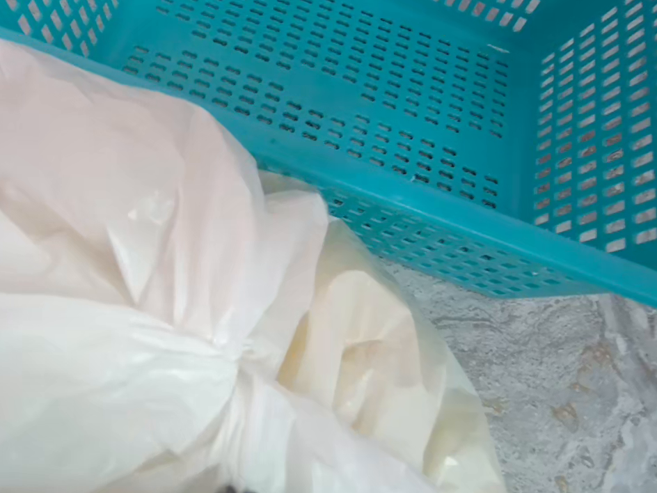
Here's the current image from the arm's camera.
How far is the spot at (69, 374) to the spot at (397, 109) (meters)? Just about 0.292 meters.
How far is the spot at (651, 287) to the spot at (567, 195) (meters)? Just about 0.119 meters.
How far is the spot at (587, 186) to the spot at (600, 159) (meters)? Just about 0.015 meters.
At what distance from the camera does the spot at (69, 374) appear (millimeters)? Somewhere near 82 millimeters.
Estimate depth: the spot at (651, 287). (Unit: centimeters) Around 19.7 centimeters.
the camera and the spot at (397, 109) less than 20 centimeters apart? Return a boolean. false
